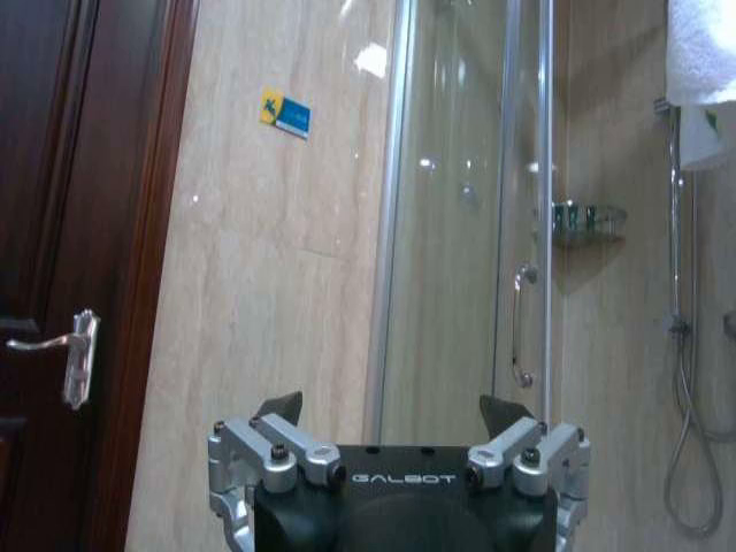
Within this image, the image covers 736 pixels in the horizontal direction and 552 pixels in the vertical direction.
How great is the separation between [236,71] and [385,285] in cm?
51.2

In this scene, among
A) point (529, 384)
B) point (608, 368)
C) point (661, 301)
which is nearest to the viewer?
point (529, 384)

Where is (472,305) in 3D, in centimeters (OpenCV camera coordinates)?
(19.4, 4.2, 73.7)

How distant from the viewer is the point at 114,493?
0.661 metres

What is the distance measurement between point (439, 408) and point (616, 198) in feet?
3.263

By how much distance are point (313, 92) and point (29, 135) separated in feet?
1.878

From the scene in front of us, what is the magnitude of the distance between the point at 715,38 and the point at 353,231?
701mm

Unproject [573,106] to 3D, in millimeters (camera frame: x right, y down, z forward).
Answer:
(805, -515, 1505)

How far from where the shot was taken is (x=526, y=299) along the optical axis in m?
0.648

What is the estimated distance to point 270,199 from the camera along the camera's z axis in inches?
33.82

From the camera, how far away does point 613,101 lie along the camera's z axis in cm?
137.7

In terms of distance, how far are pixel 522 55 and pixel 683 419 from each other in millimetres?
935

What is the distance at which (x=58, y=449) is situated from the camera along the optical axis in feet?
2.321

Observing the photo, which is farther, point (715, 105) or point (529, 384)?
point (529, 384)

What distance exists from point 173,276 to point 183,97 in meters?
0.276

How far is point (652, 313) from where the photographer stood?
1.175m

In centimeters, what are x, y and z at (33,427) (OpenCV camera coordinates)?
(-63.2, 21.1, 69.3)

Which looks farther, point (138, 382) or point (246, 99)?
point (246, 99)

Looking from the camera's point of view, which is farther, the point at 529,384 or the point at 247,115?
the point at 247,115

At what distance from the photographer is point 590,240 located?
1.361m

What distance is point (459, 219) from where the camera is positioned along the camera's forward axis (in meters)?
0.815

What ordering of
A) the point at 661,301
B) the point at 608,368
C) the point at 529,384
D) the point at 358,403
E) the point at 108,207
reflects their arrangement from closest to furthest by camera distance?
1. the point at 529,384
2. the point at 108,207
3. the point at 358,403
4. the point at 661,301
5. the point at 608,368

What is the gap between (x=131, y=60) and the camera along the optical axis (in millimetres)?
811
